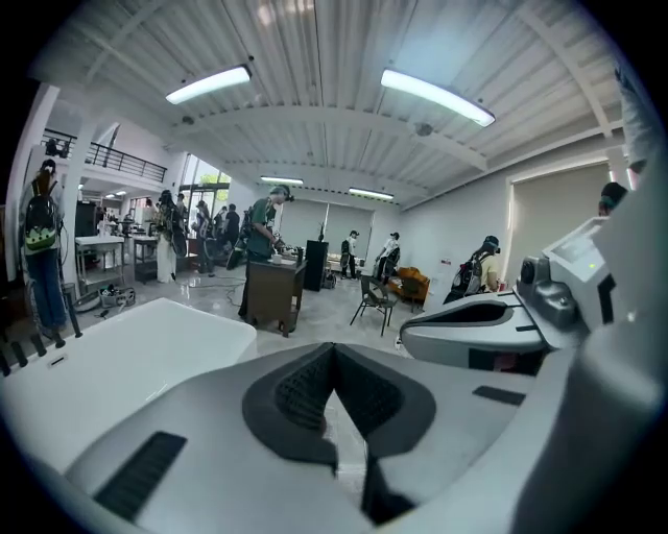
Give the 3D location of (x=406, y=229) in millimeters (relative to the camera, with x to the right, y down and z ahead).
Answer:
(2379, -1199, 4786)

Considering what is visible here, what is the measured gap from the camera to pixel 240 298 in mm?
2230

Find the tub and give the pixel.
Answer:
(115, 355)

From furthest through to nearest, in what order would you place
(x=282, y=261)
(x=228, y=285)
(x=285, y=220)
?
(x=285, y=220) → (x=228, y=285) → (x=282, y=261)

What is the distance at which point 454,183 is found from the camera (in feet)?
8.617

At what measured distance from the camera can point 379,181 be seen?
3.709m

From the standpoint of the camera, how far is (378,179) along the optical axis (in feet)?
12.089

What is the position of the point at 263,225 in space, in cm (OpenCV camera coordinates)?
(-75.2, -44.5, 159.8)

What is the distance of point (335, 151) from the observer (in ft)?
9.203

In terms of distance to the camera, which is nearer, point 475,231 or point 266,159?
point 475,231

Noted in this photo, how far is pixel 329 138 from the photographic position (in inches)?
93.10

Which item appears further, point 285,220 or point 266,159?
point 285,220

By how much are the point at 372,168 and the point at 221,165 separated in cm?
377.6

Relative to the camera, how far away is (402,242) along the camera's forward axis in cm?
503.1

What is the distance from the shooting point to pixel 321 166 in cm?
353.0

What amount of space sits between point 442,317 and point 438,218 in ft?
13.968

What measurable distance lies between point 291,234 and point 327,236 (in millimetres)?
1102

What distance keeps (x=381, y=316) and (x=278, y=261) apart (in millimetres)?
1887
